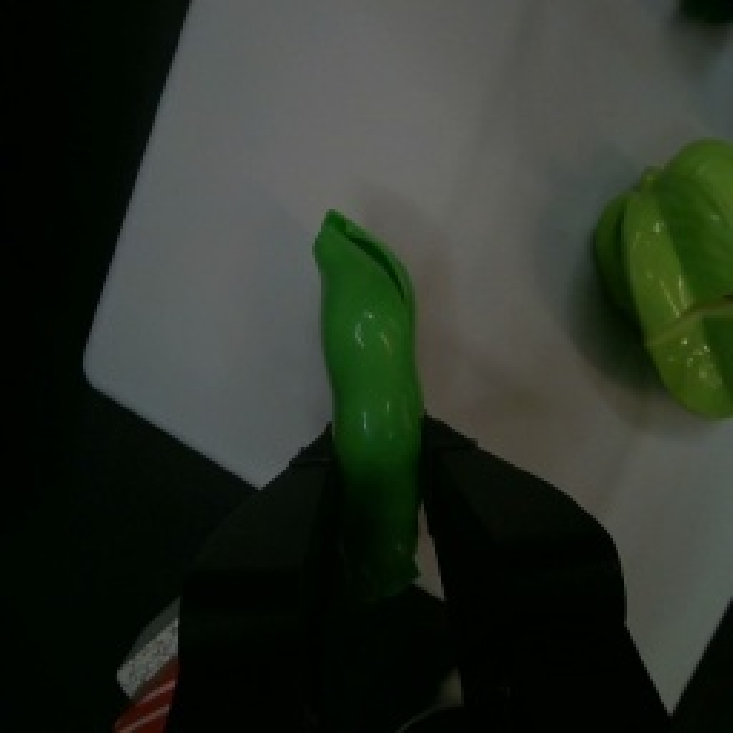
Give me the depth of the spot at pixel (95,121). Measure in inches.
6.0
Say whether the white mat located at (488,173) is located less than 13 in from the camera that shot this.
Yes.
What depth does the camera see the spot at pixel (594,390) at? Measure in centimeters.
16.8
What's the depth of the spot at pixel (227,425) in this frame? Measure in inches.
6.7
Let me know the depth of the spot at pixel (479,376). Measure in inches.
6.6
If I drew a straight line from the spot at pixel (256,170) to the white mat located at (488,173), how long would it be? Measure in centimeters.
8.0
